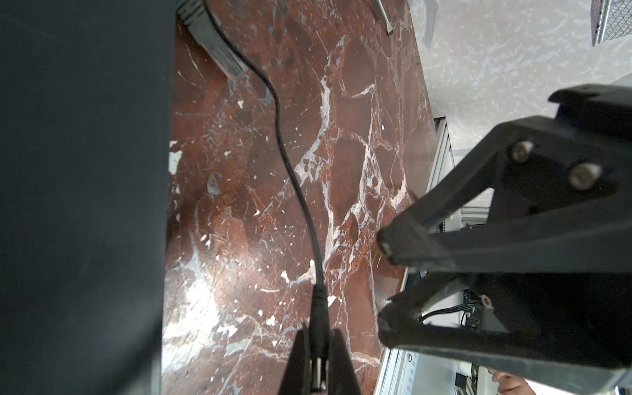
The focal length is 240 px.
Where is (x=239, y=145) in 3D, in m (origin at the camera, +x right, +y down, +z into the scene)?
(-0.045, -0.028, 0.145)

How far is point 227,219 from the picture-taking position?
0.139 meters

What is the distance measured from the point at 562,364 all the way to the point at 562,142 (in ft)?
0.235

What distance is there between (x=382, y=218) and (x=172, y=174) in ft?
0.777

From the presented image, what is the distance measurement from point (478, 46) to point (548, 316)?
18.97 inches

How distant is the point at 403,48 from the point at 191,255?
0.372 m

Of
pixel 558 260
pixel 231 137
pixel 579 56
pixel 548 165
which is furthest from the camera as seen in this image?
pixel 579 56

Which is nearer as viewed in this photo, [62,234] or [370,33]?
[62,234]

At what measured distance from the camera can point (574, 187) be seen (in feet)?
0.248

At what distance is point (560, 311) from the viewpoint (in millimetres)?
96

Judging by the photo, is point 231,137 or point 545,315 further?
point 231,137

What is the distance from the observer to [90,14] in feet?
0.253

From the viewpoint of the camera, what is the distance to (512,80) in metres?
0.440

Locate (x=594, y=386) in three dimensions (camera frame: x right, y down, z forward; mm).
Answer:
(100, 63, 84)

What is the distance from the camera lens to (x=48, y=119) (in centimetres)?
7.0

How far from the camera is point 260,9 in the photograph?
0.158 m

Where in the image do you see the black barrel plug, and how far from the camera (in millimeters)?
[319,313], 93 millimeters

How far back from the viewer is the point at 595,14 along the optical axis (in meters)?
0.291
